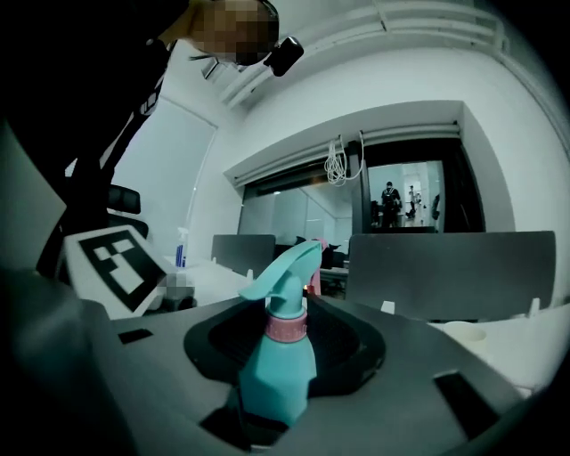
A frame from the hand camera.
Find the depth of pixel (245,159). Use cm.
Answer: About 119.9 centimetres.
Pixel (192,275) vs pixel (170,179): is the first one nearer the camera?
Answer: Yes.
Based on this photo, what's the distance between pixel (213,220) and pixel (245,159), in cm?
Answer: About 73.7 centimetres.
